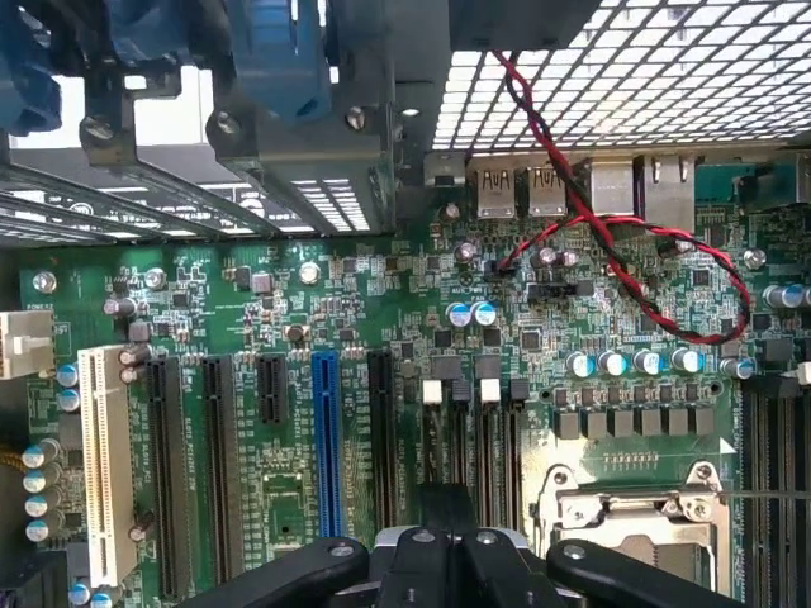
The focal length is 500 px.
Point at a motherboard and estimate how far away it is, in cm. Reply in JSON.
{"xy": [271, 395], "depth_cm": 18.0}
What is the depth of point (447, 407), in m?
0.19
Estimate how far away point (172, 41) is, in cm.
7.1
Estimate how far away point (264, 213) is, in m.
0.14
